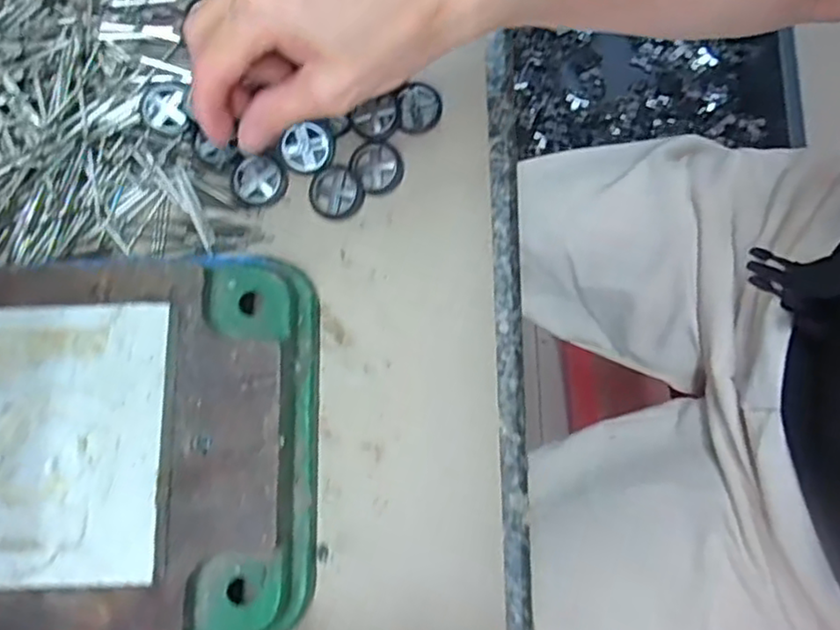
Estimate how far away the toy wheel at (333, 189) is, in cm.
33.6
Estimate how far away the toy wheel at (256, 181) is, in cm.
33.8
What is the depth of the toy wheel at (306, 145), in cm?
33.9
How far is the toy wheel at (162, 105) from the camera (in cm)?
34.0
